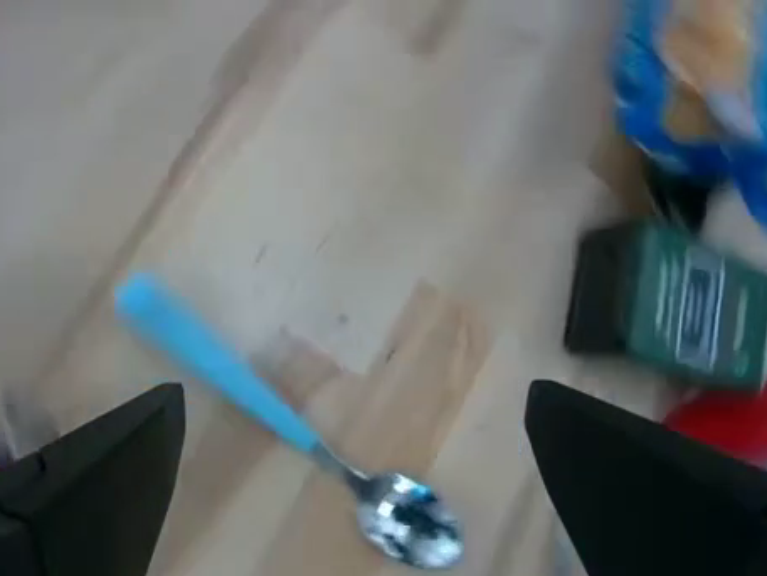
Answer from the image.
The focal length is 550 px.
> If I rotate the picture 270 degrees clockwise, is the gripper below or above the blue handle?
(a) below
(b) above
(b) above
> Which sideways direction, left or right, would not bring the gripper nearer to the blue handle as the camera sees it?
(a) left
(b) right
(b) right
